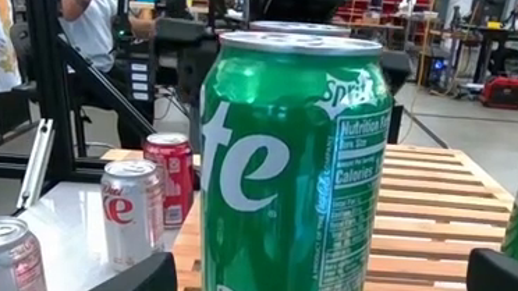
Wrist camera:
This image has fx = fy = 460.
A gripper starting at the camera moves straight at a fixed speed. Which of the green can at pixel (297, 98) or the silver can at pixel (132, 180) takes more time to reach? The silver can.
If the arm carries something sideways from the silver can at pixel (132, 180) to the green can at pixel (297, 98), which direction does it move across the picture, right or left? Right.
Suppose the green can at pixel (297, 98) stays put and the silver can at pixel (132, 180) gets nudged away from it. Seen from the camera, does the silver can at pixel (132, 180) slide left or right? Left.
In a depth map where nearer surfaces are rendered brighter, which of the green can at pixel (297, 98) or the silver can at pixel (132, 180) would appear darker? The silver can.
